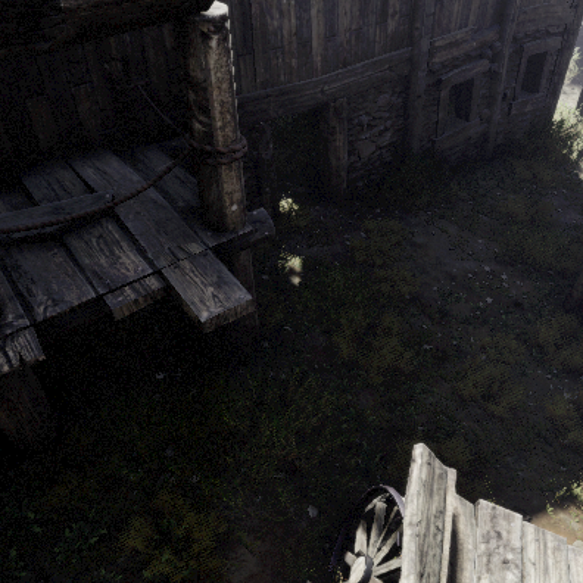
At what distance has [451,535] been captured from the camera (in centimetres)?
317

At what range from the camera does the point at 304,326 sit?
6143 mm

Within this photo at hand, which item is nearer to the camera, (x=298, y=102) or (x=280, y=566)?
(x=280, y=566)

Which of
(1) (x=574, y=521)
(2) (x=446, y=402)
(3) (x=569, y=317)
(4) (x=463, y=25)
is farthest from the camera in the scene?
(4) (x=463, y=25)

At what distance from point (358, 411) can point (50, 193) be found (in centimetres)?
396

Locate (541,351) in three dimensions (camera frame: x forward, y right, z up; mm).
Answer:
(6275, 3335, -808)

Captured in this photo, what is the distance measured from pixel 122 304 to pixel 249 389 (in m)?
1.95

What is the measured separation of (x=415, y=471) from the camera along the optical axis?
2957 millimetres

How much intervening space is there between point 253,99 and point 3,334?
4449 millimetres

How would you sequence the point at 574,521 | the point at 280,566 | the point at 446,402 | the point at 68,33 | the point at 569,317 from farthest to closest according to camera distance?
the point at 569,317 → the point at 446,402 → the point at 574,521 → the point at 280,566 → the point at 68,33

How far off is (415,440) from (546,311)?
354cm

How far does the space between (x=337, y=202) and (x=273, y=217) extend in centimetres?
148

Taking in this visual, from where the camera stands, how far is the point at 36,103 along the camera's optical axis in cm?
498

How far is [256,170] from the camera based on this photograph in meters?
7.10

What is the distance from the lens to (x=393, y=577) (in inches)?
123

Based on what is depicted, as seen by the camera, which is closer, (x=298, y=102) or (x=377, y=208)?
(x=298, y=102)

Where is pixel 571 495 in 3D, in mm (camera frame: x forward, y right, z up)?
(4507, 2725, -1987)

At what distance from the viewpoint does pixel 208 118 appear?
3837 millimetres

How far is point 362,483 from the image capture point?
4460 mm

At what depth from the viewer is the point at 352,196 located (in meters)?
8.73

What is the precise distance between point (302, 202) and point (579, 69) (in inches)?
537

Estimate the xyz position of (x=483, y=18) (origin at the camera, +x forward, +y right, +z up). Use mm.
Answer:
(8558, 3408, 4821)

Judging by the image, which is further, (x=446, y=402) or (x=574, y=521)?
(x=446, y=402)
